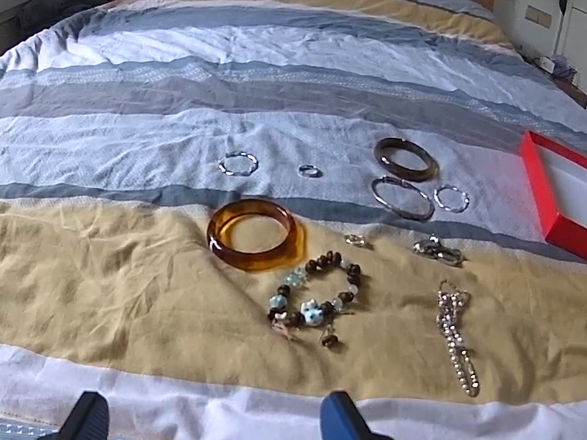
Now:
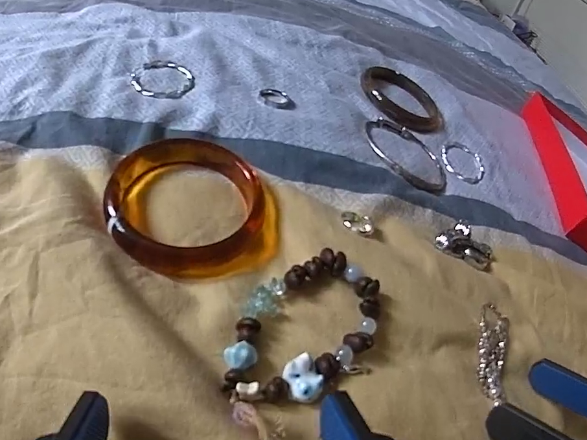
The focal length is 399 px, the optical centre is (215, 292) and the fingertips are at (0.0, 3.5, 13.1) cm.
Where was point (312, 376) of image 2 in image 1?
[315, 310]
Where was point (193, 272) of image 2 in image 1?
[256, 266]
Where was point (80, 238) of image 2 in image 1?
[195, 249]
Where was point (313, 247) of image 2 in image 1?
[322, 252]
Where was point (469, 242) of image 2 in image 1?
[441, 248]
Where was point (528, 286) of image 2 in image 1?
[493, 274]
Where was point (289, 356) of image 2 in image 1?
[304, 302]
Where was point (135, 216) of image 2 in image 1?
[224, 240]
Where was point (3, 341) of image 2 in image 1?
[153, 295]
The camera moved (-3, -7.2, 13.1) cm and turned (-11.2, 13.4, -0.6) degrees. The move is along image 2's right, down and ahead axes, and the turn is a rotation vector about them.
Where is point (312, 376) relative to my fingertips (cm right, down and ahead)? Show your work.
In image 1: (315, 310)
Lens distortion: small
With the camera's turn undone = (315, 310) rotated by (11.2, -13.4, 0.6) degrees = (220, 232)
Shift in y = 232 - 376 = -144 px
Pixels from centre = 232 - 292 = -60 px
Depth = (focal length · move down - pixels from centre · move ahead) / shift = (399 · (-7.2) - (-60) · 13.1) / (-144) = (-2872.8 - (-786)) / (-144) = -2086.8 / (-144) = 14.5 cm
Right of the camera ≈ 3.6 cm
Down from the camera ≈ 3.2 cm
Offset = (right, down, depth) - fingertips = (3.6, 3.2, 14.5) - (0.0, 3.5, 13.1) = (3.6, -0.3, 1.4) cm
Would closing now pinch that exact spot? maybe
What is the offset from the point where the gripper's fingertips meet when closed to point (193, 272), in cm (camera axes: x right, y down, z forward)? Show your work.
In image 1: (256, 266)
Lens distortion: small
With the camera's turn undone = (256, 266) rotated by (11.2, -13.4, 0.6) degrees = (162, 185)
Shift in y = 185 - 272 = -87 px
Pixels from centre = 185 - 292 = -107 px
Depth = (focal length · move down - pixels from centre · move ahead) / shift = (399 · (-7.2) - (-107) · 13.1) / (-87) = (-2872.8 - (-1401.7)) / (-87) = -1471.1 / (-87) = 16.9 cm
Right of the camera = (x - centre x) · depth / focal length = (193 - 215) · 16.9 / 399 = -0.9 cm
Down from the camera = (y - centre y) · depth / focal length = (272 - 292) · 16.9 / 399 = -0.8 cm
Offset = (right, down, depth) - fingertips = (-0.9, -0.8, 16.9) - (0.0, 3.5, 13.1) = (-0.9, -4.3, 3.8) cm
Would closing now pinch that exact spot? no
